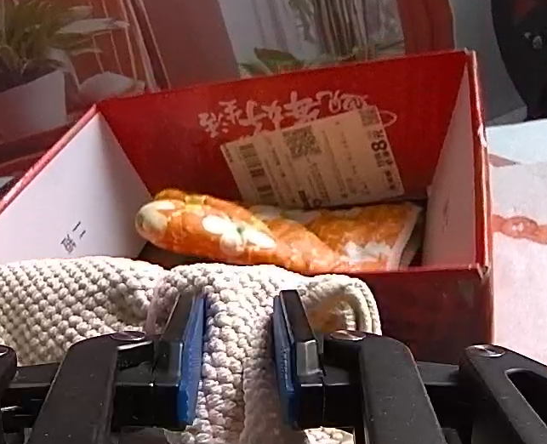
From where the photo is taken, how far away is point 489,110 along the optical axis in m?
1.497

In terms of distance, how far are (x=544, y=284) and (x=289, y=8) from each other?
702 millimetres

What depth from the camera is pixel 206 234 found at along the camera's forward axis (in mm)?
388

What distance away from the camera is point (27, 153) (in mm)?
968

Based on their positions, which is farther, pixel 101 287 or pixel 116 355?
pixel 101 287

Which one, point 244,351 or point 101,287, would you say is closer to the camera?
point 244,351

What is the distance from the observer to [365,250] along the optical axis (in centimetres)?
40.7

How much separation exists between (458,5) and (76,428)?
1.468 metres

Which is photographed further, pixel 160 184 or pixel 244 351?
pixel 160 184

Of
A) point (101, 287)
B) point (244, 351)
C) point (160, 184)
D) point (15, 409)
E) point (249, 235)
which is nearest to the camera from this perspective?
point (15, 409)

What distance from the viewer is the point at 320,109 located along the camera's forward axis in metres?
0.465

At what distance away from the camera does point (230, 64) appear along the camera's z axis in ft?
3.251

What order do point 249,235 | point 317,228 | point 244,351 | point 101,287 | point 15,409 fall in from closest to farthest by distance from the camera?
1. point 15,409
2. point 244,351
3. point 101,287
4. point 249,235
5. point 317,228

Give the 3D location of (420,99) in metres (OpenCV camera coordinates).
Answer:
(0.106, -0.086, 0.440)

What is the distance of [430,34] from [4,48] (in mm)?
709

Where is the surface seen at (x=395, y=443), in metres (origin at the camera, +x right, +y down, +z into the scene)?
(0.014, 0.025, 0.068)

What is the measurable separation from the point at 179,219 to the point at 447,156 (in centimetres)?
18.2

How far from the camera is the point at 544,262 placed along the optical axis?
41.5 centimetres

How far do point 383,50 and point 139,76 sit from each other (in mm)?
411

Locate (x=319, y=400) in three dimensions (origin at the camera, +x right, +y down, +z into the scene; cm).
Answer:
(0.8, 2.9, 10.1)

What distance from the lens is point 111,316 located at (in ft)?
0.534

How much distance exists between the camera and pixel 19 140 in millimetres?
952

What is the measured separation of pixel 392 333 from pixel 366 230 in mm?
168
